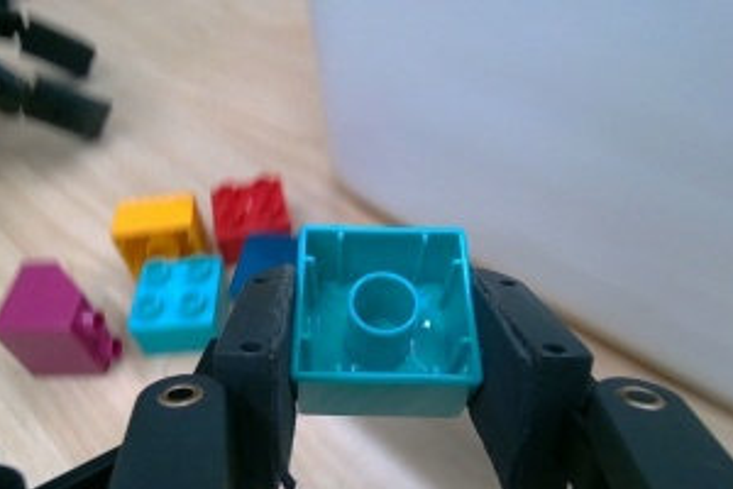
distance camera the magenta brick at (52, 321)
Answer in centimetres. about 17.7 cm
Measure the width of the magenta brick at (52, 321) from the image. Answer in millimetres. about 42 mm
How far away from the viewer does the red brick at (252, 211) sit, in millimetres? about 222 mm
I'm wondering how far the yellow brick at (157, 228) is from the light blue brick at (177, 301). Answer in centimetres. about 3.1 cm
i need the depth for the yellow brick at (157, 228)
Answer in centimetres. about 20.3 cm
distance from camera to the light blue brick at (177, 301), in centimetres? about 19.4 cm
